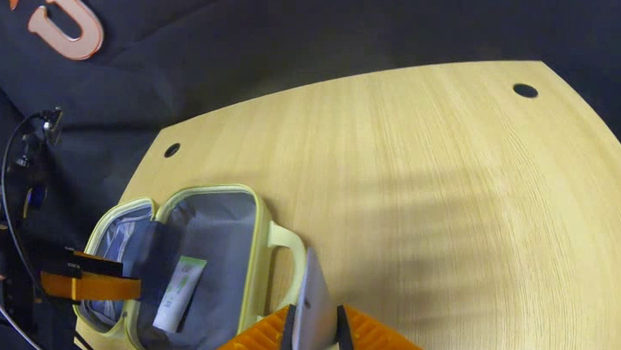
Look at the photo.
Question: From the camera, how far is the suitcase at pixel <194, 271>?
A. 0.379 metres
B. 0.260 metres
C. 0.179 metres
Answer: A.

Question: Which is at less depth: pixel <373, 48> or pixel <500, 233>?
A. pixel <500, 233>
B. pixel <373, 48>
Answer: A.

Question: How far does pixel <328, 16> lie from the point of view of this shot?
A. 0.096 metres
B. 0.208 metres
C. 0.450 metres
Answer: C.

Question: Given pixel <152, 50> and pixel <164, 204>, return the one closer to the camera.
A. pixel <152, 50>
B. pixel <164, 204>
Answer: B.

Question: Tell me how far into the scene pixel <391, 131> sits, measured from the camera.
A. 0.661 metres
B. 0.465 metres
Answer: B.

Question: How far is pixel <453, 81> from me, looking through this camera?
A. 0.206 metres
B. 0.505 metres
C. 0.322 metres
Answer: B.

